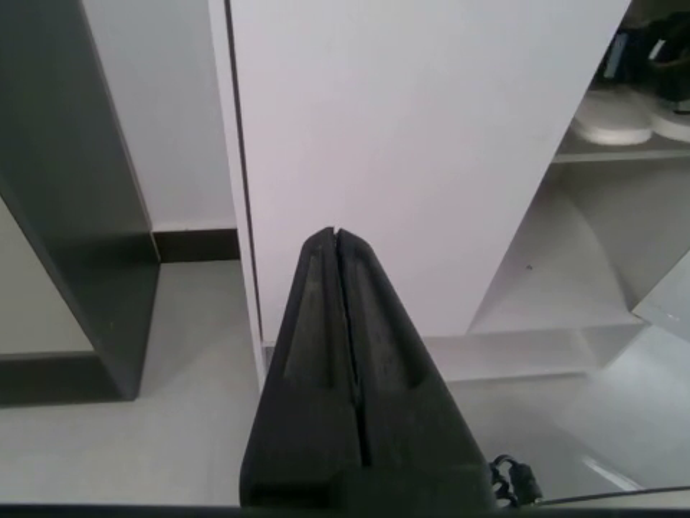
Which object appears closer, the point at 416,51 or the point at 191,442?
the point at 416,51

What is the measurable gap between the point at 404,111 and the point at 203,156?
392 mm

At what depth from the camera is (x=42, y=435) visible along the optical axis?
1.837ft

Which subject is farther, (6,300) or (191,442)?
(191,442)

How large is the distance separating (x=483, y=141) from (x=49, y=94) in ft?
1.273

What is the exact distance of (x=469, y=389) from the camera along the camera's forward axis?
0.668 meters

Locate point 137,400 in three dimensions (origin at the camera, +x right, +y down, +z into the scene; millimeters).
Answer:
(-280, 191, 606)

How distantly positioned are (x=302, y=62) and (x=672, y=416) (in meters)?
0.676

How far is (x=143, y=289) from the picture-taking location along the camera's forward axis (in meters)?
0.663

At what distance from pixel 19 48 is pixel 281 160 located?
0.242 metres

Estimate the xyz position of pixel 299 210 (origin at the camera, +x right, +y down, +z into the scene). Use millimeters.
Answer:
(-39, -41, 398)

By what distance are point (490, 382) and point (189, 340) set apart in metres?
0.436

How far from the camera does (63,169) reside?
0.435 metres

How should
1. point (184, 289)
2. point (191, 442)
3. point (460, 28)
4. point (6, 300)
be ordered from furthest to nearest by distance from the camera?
point (184, 289), point (191, 442), point (6, 300), point (460, 28)

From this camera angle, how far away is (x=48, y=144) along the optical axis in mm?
406

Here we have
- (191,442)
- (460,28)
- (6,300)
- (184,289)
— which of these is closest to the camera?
(460,28)

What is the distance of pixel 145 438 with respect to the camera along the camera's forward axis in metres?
0.574

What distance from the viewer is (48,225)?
398 millimetres

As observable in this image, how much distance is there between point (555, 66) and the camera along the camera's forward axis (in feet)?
1.087

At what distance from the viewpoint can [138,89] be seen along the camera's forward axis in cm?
56.5

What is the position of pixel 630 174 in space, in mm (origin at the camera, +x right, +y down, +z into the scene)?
(337, -100, 595)

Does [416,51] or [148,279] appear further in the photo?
[148,279]

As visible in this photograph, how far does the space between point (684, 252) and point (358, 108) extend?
1.299 feet
